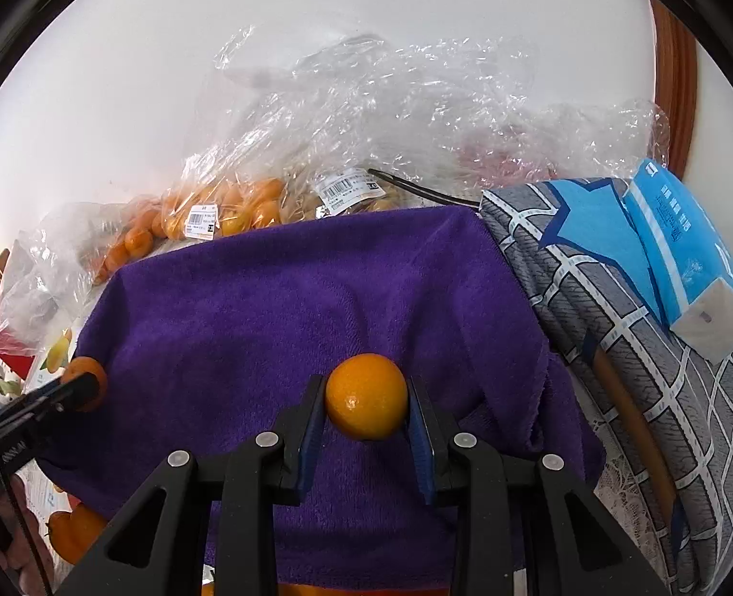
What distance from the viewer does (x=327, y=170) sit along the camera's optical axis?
0.834 ft

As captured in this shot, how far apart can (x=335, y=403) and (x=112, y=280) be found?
10.40 inches

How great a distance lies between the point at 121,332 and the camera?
0.198 metres

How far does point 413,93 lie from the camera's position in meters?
0.251

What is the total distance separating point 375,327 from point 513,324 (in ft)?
0.256

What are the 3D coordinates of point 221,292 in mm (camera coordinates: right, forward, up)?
(-115, 217, 5)

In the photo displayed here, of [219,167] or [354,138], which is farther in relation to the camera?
[219,167]

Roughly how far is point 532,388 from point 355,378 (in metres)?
0.074

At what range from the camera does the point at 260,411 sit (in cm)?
14.6

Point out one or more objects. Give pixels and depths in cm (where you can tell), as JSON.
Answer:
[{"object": "grey checked cloth", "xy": [615, 318], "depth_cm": 10.2}, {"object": "blue tissue pack", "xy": [683, 265]}]

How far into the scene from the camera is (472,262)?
168 millimetres

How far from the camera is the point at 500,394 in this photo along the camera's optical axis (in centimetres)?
11.8

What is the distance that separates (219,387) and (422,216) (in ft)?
0.565

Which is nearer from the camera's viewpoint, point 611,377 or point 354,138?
point 611,377

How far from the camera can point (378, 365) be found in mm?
105

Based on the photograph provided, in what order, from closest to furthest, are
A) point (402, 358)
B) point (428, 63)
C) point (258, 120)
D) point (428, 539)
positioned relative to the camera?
point (428, 539)
point (402, 358)
point (428, 63)
point (258, 120)

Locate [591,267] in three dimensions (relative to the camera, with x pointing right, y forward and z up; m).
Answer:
(0.121, 0.125, 0.018)

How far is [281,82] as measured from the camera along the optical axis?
254mm
